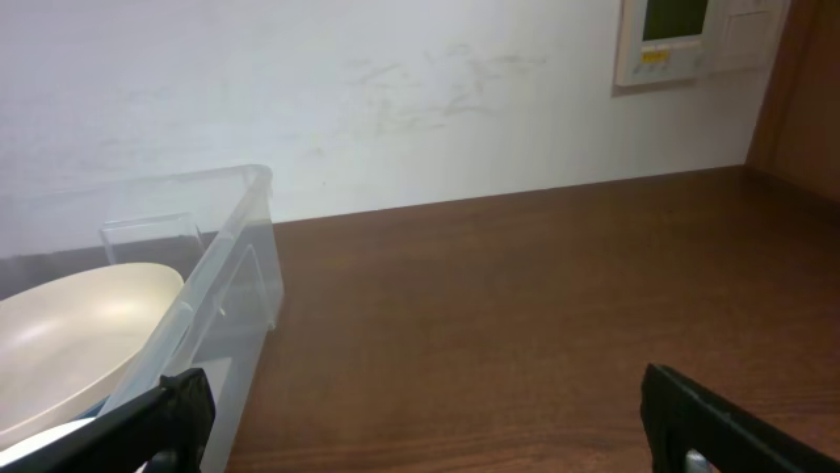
- how much left or right till im lined up with the beige bowl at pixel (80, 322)
Give it in inches.
- It's 11.9 in left.
- Report the depth value at the beige bowl. Give it in inches.
- The depth is 14.9 in.
